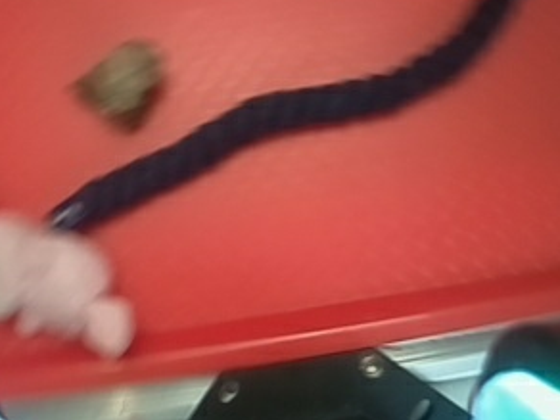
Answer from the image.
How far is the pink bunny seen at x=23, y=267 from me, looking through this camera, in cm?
The camera is 26.4 cm from the pink bunny seen at x=23, y=267.

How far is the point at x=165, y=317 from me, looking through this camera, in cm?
The camera is 28.0 cm from the point at x=165, y=317.

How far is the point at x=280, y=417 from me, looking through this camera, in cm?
The camera is 25.2 cm from the point at x=280, y=417.

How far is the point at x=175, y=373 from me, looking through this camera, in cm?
The camera is 26.7 cm from the point at x=175, y=373.

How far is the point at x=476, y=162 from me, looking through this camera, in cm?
The camera is 28.9 cm from the point at x=476, y=162.

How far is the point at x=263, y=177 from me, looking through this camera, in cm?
The camera is 28.5 cm from the point at x=263, y=177.

